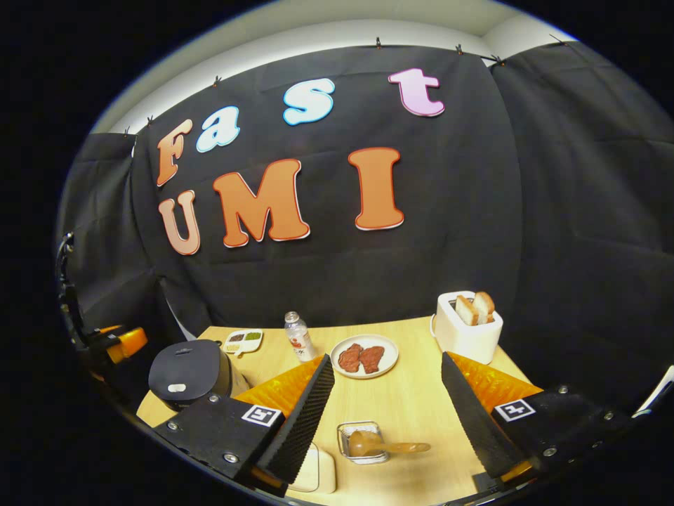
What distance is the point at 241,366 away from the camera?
1.967ft

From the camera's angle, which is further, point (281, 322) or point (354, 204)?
point (281, 322)

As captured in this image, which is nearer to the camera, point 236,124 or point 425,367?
point 425,367

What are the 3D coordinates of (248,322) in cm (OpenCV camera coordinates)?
(-39.3, 32.7, 87.1)

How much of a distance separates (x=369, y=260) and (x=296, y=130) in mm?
576

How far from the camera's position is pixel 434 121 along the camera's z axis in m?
0.607

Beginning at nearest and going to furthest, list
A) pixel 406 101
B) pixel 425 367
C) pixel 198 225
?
pixel 425 367 → pixel 406 101 → pixel 198 225

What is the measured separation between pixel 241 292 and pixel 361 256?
504 millimetres

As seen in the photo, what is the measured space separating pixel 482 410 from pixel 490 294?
0.840 m

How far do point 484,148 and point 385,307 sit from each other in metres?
0.759

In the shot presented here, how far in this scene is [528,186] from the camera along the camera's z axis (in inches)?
21.98

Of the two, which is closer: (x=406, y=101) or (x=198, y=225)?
(x=406, y=101)

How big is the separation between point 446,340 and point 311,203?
60.9 centimetres

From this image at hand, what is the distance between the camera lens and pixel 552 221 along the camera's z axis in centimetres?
47.7

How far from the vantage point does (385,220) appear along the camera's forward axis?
701mm

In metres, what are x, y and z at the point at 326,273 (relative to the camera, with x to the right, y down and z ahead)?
(-0.036, 0.080, 0.772)

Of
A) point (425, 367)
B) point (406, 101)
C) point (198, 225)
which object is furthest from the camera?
point (198, 225)

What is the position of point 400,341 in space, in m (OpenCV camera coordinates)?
(0.181, 0.303, 0.611)

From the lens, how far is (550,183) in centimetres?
45.7

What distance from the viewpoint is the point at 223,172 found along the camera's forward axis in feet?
2.332

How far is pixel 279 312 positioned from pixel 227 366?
0.439 m

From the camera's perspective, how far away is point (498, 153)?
587 millimetres

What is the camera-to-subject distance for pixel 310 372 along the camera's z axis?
11.7cm
